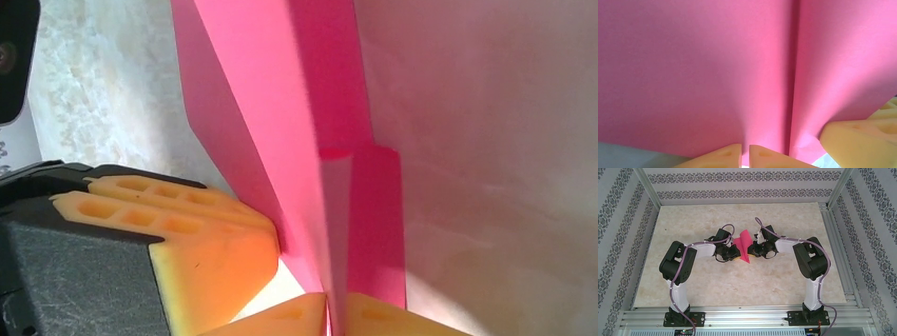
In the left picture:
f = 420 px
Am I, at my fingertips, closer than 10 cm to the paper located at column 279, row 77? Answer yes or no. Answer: yes
